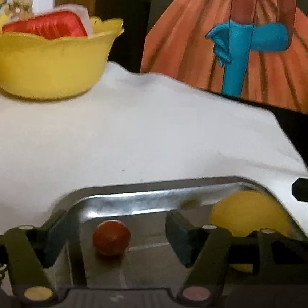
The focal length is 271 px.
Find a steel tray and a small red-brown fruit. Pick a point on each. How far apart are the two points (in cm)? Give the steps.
Steel tray: at (151, 188), depth ≈ 22.0 cm
Small red-brown fruit: at (110, 238), depth ≈ 17.0 cm
Difference across the image ≈ 4.1 cm
Depth difference = 22.0 - 17.0 = 5.0 cm
Distance = sqrt(difference across the image^2 + depth difference^2) = sqrt(4.1^2 + 5.0^2) = 6.5 cm
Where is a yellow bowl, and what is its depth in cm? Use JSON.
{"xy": [50, 61], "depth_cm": 29.1}
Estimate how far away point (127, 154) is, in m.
0.283
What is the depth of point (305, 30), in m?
0.590
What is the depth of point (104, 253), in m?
0.172
